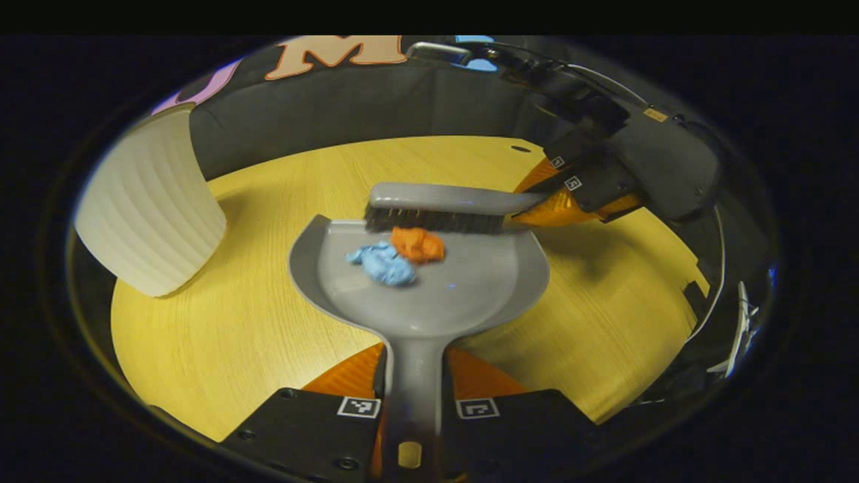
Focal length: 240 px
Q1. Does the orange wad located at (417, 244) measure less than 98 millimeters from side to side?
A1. yes

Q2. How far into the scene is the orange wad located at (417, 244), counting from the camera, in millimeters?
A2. 196 millimeters

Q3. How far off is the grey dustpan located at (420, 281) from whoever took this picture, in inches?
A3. 7.7 inches

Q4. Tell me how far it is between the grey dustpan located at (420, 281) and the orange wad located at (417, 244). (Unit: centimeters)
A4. 3.5 centimeters

